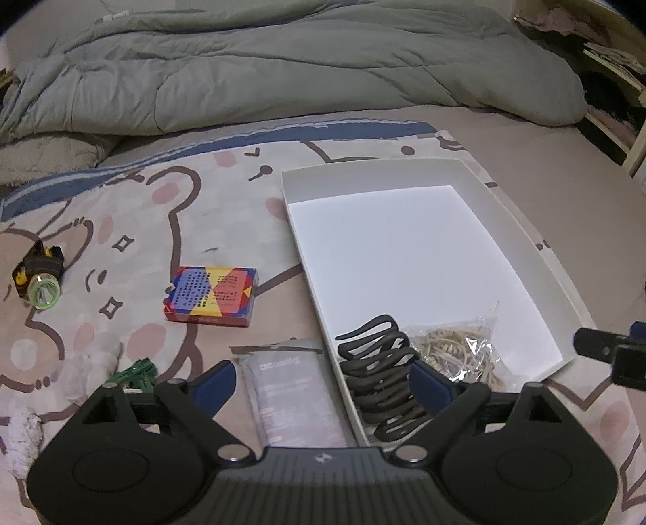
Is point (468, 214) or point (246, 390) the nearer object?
point (246, 390)

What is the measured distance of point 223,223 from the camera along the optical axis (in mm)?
356

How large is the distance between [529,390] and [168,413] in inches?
4.54

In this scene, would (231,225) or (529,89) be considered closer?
(231,225)

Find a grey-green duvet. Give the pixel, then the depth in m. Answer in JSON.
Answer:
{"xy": [282, 68], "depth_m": 0.500}

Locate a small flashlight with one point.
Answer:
(40, 278)

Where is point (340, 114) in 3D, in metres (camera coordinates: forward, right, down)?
(0.564, 0.040, -0.388)

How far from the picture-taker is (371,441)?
195mm

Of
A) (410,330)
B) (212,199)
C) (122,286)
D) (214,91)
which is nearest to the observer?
(410,330)

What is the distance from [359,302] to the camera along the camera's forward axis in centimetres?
30.4

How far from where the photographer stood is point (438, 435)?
6.6 cm

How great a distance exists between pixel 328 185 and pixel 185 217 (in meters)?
0.193

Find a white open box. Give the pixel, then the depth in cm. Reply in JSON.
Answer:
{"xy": [307, 177], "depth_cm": 36.0}

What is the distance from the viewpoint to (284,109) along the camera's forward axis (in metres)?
0.536

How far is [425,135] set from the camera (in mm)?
481

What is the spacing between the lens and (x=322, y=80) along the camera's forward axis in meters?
0.524

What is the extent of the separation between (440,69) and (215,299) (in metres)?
0.743

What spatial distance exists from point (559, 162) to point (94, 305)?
101.3 centimetres

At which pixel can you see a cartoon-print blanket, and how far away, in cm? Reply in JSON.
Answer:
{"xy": [141, 210], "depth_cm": 36.3}

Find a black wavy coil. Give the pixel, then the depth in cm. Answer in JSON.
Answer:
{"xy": [380, 372], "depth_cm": 22.3}

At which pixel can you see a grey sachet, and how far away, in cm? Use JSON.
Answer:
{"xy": [290, 400], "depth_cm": 22.8}

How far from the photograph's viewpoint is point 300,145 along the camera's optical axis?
0.434 metres

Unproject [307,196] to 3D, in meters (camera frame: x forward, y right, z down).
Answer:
(0.381, -0.019, -0.129)
